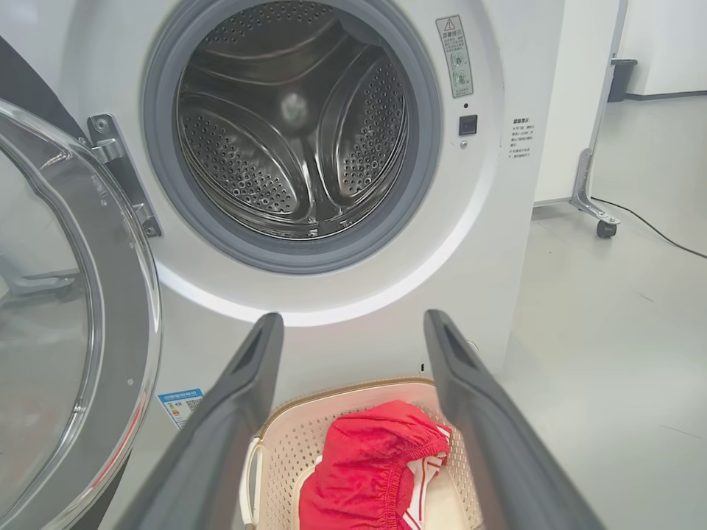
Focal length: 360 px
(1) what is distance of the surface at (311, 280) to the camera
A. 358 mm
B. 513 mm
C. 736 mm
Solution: B
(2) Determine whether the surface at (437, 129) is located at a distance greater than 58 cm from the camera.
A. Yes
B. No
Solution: B
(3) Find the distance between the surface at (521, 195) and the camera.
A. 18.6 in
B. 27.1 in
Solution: A
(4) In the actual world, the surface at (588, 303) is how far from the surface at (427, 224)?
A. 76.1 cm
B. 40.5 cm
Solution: A
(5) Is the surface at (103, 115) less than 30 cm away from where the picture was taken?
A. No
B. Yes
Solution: A
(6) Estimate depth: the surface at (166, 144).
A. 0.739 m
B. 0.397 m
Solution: B
